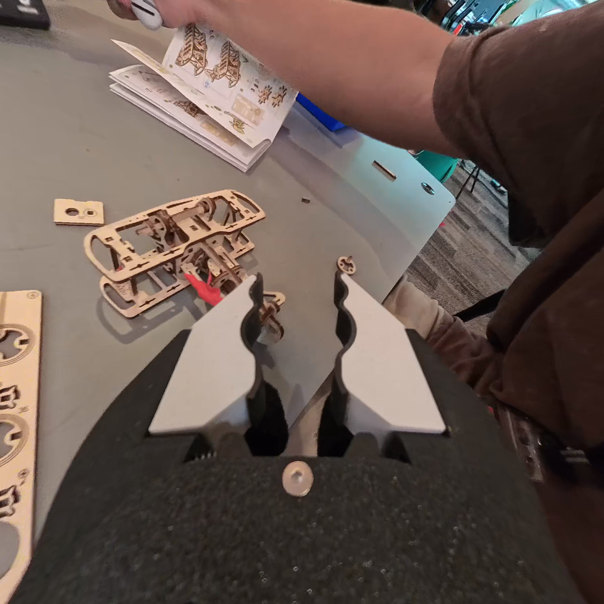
Prompt: What's the depth to the grey tabletop at x=65, y=137? No need to be exact. Say it as you would aloud.
Response: twenty-three centimetres

Prompt: Quick check: how far is point x=592, y=36 from the grey tabletop at x=65, y=137? No need to be exact. Say it as you would aloud.
Response: forty-three centimetres

Prompt: depth from camera for point x=494, y=113
No need to be exact. Say it as you would aloud.
Response: twenty-four centimetres

Prompt: point x=276, y=246 vs point x=55, y=419, which is further away
Response: point x=276, y=246

Prompt: Camera-to-point x=34, y=370 range? No need to be exact. Say it as you would aloud.
Response: fifteen centimetres

